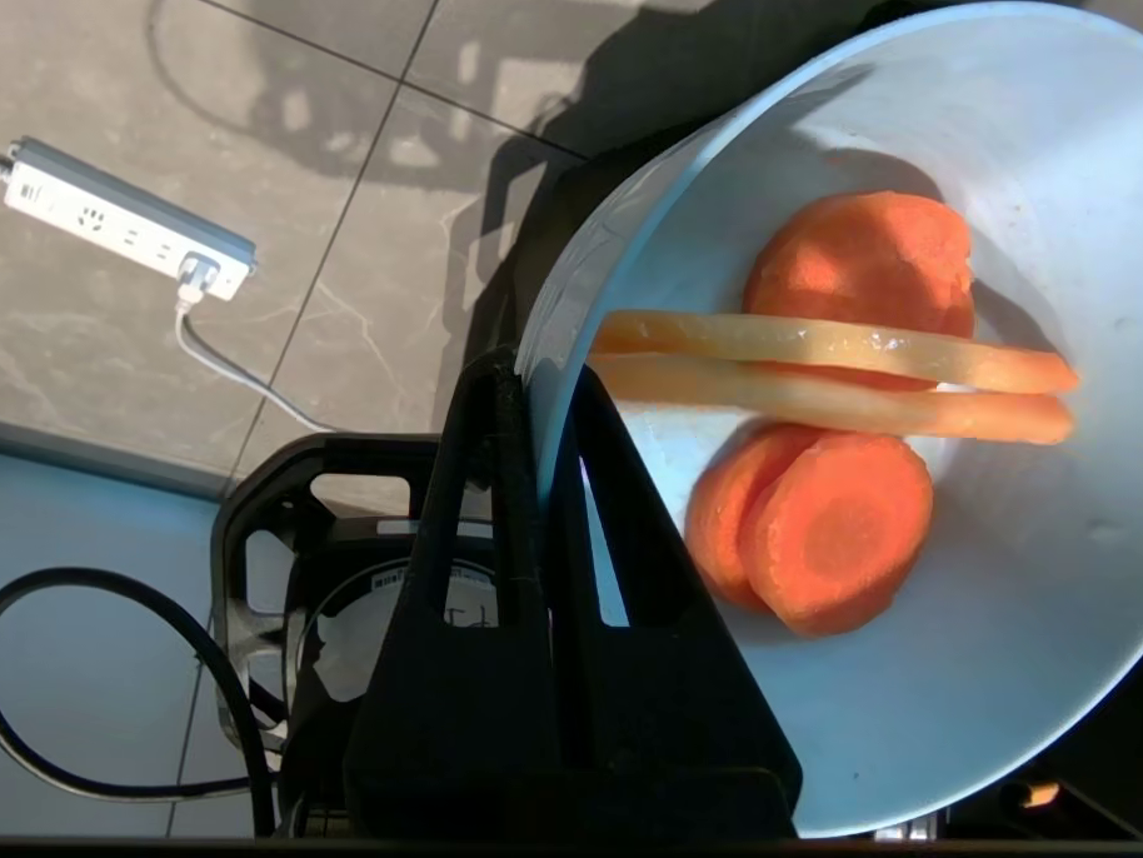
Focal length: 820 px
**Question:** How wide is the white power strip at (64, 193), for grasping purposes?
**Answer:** Something like 0.067 metres.

